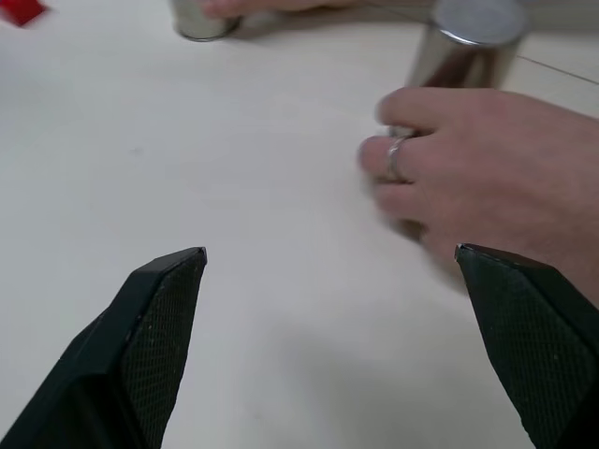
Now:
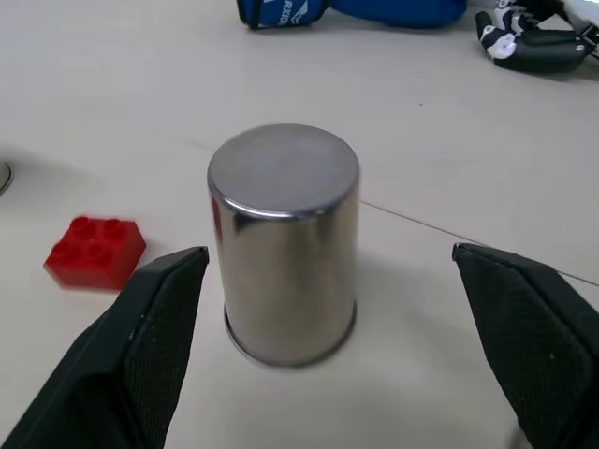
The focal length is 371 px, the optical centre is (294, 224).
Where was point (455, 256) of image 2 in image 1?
on the gripper
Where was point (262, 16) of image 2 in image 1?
out of view
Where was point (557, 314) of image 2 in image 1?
on the gripper
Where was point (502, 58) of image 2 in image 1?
out of view
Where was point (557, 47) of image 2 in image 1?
out of view
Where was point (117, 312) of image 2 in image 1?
on the gripper
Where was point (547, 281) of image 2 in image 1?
on the gripper
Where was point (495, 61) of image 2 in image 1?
out of view
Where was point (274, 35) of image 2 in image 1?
out of view
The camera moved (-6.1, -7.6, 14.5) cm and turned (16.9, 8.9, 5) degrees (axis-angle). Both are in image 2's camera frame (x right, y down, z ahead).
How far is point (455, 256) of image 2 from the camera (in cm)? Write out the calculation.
Same point in image 1: it moves with the camera, so can't triangulate
Depth by eye ≈ 10.3 cm
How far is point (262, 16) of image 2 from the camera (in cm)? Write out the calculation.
Same point in image 1: out of view, so can't triangulate
Depth by eye ≈ 38.2 cm
